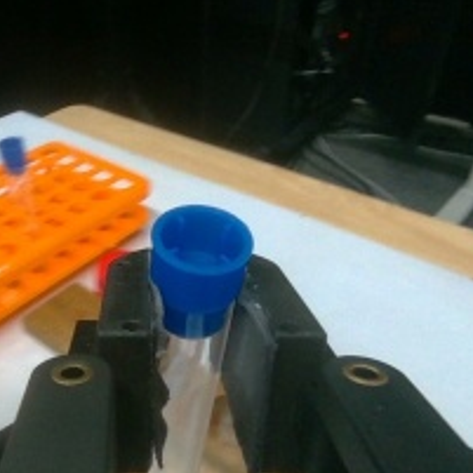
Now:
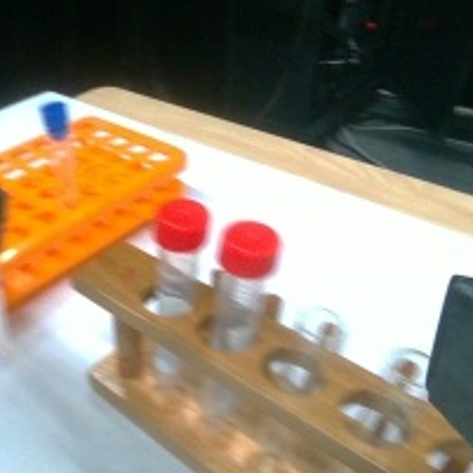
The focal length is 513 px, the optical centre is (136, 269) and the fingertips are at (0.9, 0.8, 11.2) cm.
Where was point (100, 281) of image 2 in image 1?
[51, 324]
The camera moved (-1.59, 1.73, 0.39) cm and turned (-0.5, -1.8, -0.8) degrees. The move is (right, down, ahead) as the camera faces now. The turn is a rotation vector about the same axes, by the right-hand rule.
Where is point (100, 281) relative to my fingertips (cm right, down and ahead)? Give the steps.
Same point in image 1: (51, 324)
Lens distortion: small
With the camera's turn undone = (51, 324) rotated by (0.5, 1.8, 0.8) degrees = (67, 318)
Disparity in y = 318 - 281 = 37 px
Pixels from centre = 318 - 269 = 49 px
Depth = (focal length * move down - pixels from centre * move ahead) / disparity = (513 * 1.73 - 49 * 0.39) / 37 = (887.49 - 19.11) / 37 = 868.38 / 37 = 23.5 cm
Right of the camera = (x - centre x) * depth / focal length = (100 - 136) * 23.5 / 513 = -1.6 cm
Down from the camera = (y - centre y) * depth / focal length = (281 - 269) * 23.5 / 513 = 0.5 cm
From the fingertips = (right, down, depth) - fingertips = (-1.6, 0.5, 23.5) - (0.9, 0.8, 11.2) = (-2.5, -0.3, 12.3) cm
Would closing now pinch that exact spot? no
